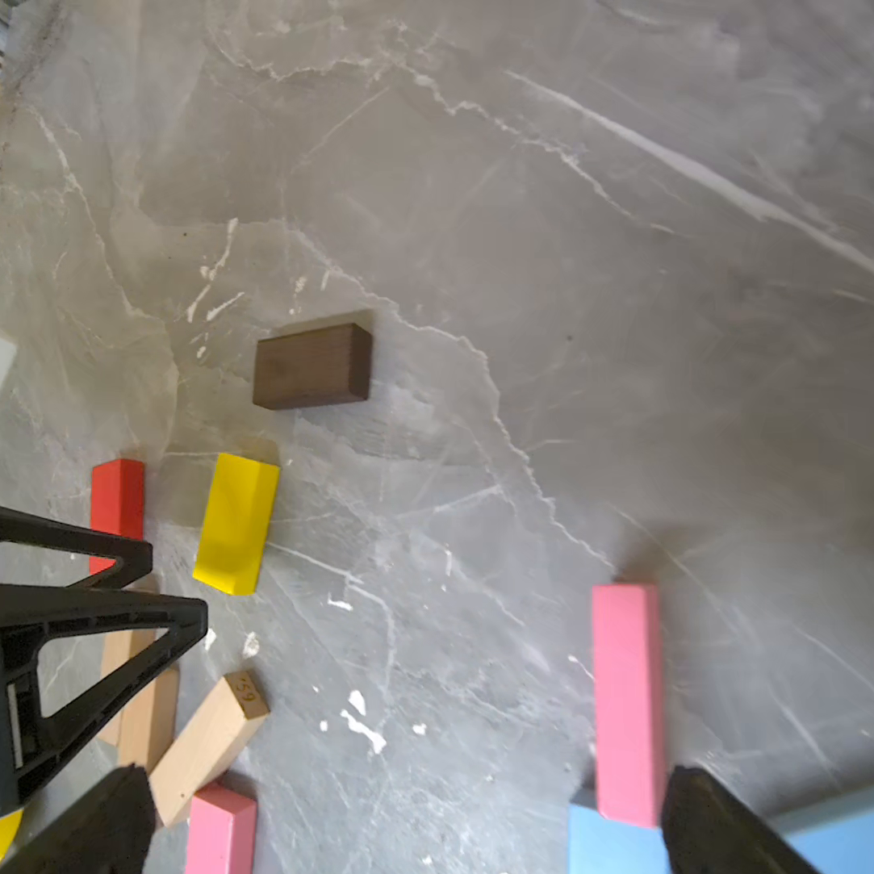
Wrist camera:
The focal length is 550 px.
The distance from the fingertips to the tan block at pixel (208, 745) is 19 cm.
The sideways correction needed to align the end effector with the pink block at pixel (623, 703) is 6 cm right.
The distance between the lens and the pink block at pixel (623, 703) is 15 cm.
